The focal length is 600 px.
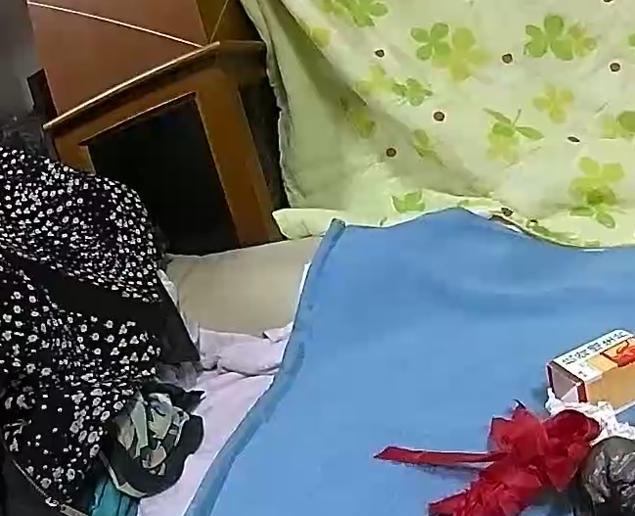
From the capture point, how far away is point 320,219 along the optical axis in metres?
1.002

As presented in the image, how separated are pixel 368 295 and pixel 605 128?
0.568 meters

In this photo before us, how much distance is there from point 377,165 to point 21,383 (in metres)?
0.810

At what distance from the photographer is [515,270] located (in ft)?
2.422

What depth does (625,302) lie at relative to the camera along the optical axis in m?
0.608

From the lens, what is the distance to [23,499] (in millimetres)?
439

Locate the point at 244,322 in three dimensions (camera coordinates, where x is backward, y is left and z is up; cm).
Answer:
(-86.7, 10.6, -9.1)

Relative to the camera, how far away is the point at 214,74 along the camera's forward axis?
1058 millimetres

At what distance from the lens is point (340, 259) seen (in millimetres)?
828

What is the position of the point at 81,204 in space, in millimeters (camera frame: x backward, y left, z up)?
(-929, 379, 106)

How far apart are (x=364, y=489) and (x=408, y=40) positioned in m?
0.890

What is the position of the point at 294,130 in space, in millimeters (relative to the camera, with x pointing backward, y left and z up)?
(-1213, 52, 261)

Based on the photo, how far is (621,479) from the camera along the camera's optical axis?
0.304 meters

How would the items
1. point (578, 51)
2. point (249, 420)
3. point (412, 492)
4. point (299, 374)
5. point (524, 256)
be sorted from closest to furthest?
point (412, 492) < point (249, 420) < point (299, 374) < point (524, 256) < point (578, 51)

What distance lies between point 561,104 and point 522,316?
55.0 centimetres

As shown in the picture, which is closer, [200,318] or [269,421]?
[269,421]

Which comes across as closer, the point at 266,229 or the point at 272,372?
the point at 272,372

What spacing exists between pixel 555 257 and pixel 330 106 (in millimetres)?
584

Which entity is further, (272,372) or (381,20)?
(381,20)

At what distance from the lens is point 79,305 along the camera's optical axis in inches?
27.97

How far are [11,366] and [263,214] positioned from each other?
675mm

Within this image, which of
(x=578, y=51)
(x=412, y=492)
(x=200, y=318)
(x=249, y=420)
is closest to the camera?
(x=412, y=492)

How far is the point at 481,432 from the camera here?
469 mm
